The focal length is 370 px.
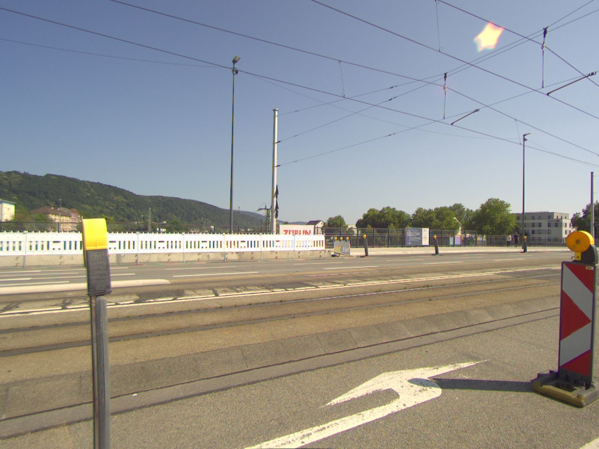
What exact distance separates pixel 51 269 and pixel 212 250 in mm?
7514

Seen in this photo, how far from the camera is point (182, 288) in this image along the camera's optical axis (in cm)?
771

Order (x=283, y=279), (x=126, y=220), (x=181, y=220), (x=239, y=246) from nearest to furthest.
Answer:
(x=283, y=279), (x=239, y=246), (x=126, y=220), (x=181, y=220)

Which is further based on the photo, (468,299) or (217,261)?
(217,261)

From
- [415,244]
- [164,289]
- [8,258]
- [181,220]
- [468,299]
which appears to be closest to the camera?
[468,299]

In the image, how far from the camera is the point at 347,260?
18.3m

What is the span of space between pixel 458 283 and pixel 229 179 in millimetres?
17627

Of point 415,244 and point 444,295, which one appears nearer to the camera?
point 444,295

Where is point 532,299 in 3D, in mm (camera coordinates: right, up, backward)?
(4531, -1406, -7206)

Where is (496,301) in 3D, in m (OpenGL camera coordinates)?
(3.56, -1.34, -6.70)

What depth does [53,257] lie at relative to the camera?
1561 cm

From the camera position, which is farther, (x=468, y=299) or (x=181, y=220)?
(x=181, y=220)

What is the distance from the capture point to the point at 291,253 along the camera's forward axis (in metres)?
21.8

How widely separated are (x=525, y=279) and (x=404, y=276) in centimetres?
310

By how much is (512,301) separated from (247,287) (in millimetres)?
5187

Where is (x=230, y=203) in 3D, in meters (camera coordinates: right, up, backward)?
(-4.48, 1.33, -23.95)

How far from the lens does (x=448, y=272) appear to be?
36.0ft

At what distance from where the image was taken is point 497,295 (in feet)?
24.0

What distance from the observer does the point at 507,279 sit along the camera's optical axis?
31.8 feet

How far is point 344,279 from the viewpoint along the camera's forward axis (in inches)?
366

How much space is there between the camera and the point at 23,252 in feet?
49.5

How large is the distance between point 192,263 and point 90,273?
16.1 feet

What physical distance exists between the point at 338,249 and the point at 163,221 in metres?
12.5
